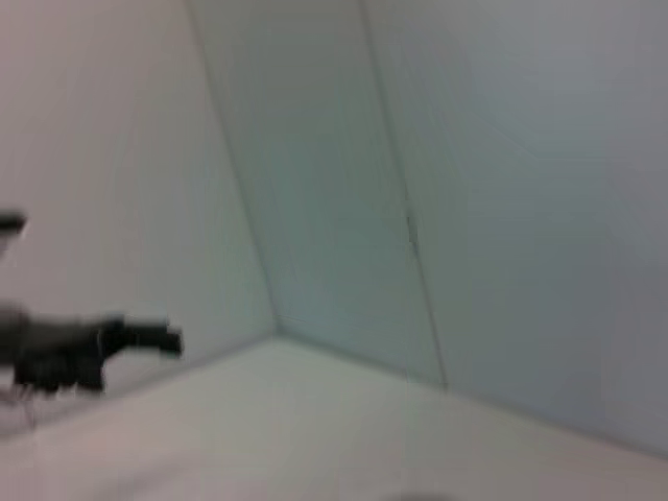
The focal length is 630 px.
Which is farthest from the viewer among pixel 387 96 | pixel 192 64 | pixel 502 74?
pixel 192 64

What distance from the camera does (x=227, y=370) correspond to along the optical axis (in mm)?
973

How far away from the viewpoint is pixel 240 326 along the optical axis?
3.268 ft

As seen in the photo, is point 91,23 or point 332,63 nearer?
point 332,63

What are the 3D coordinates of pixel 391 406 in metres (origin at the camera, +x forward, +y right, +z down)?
(0.721, 0.058, 0.176)

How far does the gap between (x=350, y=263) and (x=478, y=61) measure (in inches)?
12.60

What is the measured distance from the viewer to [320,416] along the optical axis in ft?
2.410

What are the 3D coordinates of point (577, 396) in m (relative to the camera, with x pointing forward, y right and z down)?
(0.547, 0.203, 0.124)

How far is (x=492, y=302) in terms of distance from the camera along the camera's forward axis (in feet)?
1.958

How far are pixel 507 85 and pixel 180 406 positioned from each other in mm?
607

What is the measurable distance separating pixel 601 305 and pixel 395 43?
30.0cm

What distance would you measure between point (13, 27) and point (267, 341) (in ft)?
1.858

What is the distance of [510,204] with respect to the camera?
1.783 ft

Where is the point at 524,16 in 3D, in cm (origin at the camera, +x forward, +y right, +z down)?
(47.6, 13.7, -17.6)

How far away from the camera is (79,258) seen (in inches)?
34.05

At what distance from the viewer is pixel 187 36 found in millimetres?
934

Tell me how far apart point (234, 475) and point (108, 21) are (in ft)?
2.059

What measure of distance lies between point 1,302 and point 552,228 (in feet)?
2.247

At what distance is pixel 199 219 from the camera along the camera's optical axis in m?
0.953

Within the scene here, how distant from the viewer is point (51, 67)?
839 millimetres

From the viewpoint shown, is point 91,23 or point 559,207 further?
point 91,23

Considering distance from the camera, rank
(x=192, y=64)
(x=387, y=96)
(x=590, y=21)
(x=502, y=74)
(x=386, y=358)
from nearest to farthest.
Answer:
1. (x=590, y=21)
2. (x=502, y=74)
3. (x=387, y=96)
4. (x=386, y=358)
5. (x=192, y=64)
